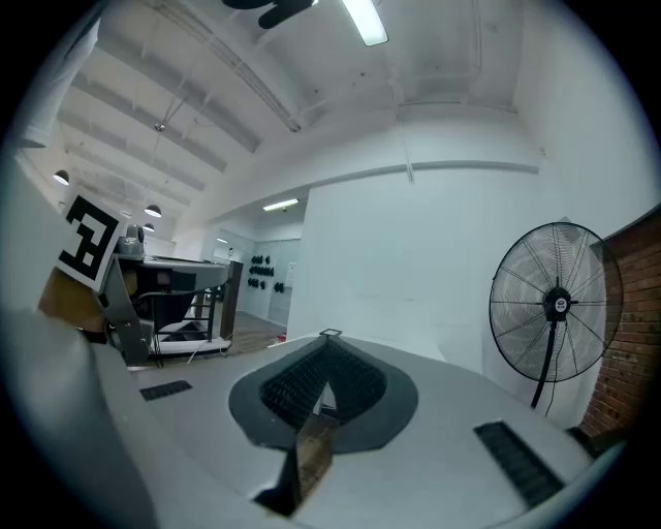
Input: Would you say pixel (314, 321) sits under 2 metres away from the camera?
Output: yes
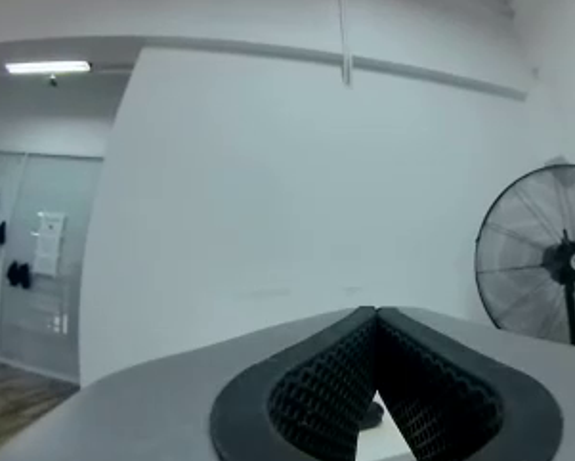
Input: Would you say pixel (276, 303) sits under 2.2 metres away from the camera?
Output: yes
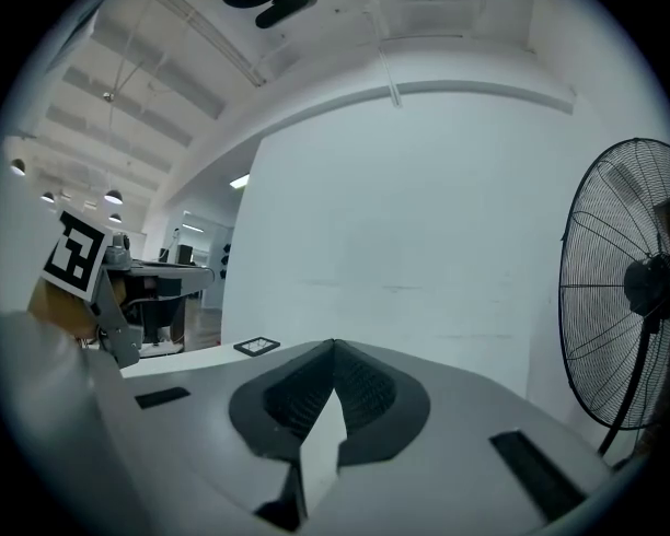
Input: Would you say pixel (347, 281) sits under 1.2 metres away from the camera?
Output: yes
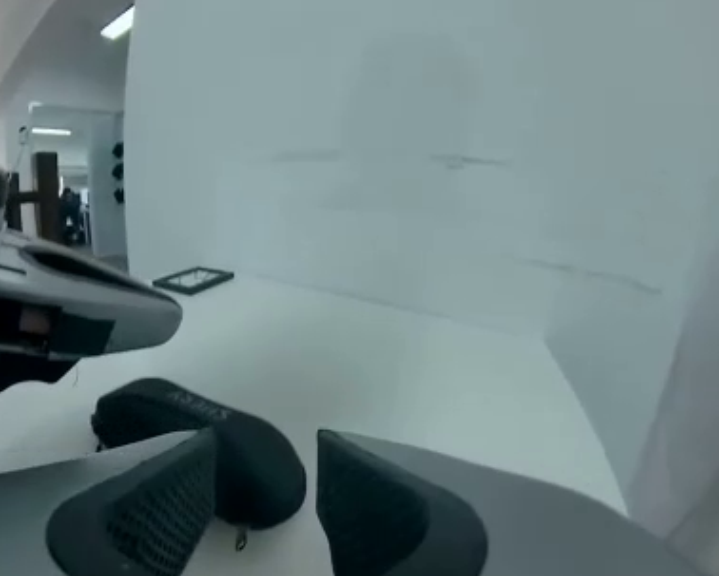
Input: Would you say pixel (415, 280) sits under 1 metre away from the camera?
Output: yes
